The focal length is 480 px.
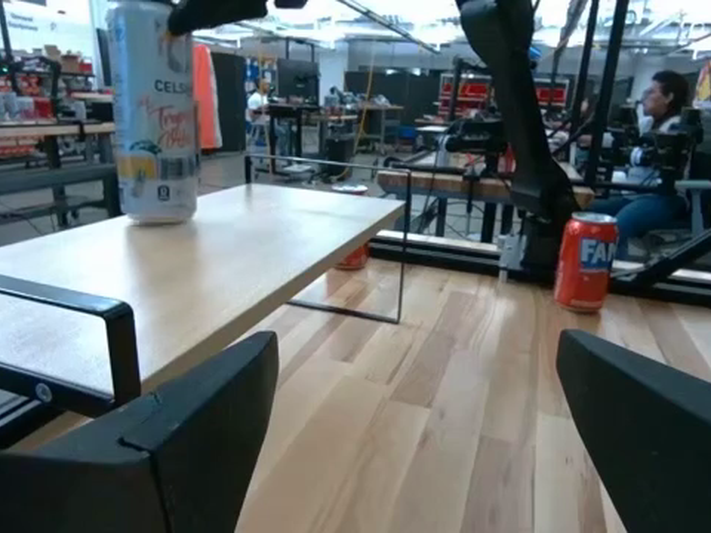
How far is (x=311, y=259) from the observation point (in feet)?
1.08

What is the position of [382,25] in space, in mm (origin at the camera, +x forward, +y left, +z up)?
(3964, -232, 1994)

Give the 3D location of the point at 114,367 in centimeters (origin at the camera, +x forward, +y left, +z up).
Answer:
(16.0, 7.9, -3.3)

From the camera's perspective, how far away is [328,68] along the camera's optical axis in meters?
4.24

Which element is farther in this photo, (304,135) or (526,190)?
(304,135)

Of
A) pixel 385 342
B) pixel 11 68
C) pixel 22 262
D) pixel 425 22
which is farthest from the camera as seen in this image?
pixel 425 22

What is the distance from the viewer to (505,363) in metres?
0.49

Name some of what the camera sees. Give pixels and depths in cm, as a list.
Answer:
- can (156, 116): 34.2 cm
- shelf (200, 267): 30.4 cm

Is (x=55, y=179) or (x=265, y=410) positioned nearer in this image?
(x=265, y=410)

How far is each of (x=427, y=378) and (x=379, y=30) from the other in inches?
161.79

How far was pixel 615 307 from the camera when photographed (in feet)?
2.10

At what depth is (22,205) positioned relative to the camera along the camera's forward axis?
3.53 metres

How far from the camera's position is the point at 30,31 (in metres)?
4.12

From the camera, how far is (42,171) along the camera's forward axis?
10.229 feet

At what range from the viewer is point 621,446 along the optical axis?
8.1 centimetres

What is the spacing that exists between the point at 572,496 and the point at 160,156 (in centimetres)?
37.8

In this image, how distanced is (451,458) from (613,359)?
29.9 centimetres

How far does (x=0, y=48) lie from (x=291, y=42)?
2336mm
